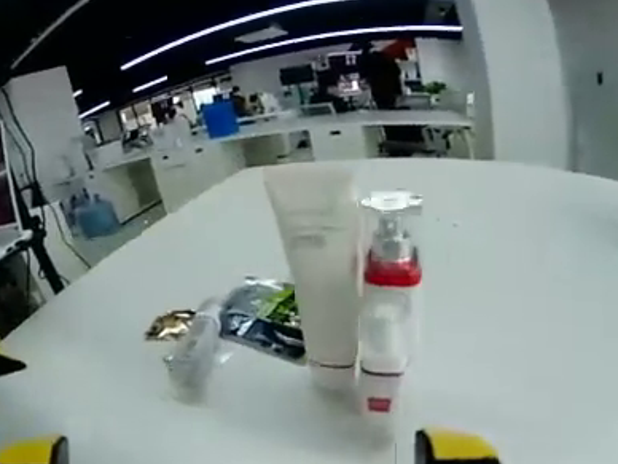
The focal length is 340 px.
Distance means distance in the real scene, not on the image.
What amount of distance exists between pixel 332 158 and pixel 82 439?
2328mm

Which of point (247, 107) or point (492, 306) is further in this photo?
point (247, 107)

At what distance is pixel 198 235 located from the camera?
666mm

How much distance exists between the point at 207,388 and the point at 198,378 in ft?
0.059

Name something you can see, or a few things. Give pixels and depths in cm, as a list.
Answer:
- tube (316,267): 22.3 cm

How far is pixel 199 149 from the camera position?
108.01 inches

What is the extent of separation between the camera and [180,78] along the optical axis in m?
5.065

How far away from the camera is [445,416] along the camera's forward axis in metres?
0.225

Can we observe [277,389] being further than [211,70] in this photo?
No

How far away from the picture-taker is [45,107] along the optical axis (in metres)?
3.282

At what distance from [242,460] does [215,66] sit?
604.7 centimetres

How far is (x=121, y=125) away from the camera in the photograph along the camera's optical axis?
4897 millimetres

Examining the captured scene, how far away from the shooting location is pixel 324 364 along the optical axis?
0.255 metres

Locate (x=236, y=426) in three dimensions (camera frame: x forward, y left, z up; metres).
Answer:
(0.238, 0.055, -0.160)

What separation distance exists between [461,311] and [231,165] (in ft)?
9.061

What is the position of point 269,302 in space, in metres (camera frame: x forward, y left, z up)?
(0.400, 0.047, -0.085)

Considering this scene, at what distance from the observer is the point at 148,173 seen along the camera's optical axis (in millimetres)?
3721

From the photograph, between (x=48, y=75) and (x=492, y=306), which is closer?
(x=492, y=306)
